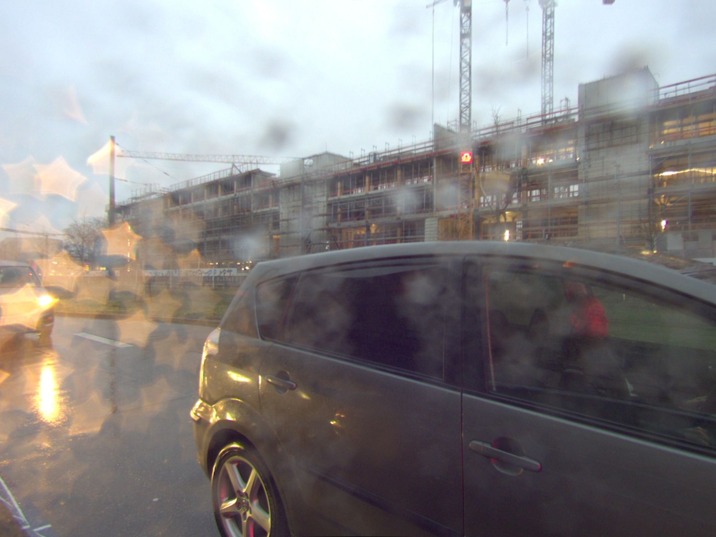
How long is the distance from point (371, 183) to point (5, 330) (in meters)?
52.9

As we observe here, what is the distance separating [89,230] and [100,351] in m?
25.9

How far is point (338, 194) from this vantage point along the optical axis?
64.0 meters

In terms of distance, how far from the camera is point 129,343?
371 inches

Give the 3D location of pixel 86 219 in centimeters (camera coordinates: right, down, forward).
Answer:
(-1843, -326, 3039)

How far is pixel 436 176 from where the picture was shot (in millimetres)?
53526

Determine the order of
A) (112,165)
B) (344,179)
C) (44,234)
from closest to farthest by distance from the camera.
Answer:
1. (112,165)
2. (44,234)
3. (344,179)

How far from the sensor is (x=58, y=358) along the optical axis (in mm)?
7772

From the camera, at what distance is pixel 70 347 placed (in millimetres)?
9121

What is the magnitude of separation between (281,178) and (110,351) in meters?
66.9

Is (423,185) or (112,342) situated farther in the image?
(423,185)

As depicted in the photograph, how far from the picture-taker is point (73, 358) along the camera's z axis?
7822 millimetres

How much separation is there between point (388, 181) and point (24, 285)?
55700 mm

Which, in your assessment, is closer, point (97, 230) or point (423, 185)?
point (97, 230)

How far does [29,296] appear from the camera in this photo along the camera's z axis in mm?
9811

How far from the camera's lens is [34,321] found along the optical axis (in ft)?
32.3

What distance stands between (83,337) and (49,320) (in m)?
0.79

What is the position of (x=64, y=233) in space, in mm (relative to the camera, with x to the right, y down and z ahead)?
(-19435, -2271, 29683)

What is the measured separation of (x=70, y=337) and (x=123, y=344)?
2145 millimetres

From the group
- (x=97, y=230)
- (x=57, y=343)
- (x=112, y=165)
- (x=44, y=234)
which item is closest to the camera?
(x=57, y=343)

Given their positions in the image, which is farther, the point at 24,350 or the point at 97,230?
the point at 97,230

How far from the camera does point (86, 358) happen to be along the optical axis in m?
8.11

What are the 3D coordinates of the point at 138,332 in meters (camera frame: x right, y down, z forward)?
(-5.37, 1.52, 10.94)
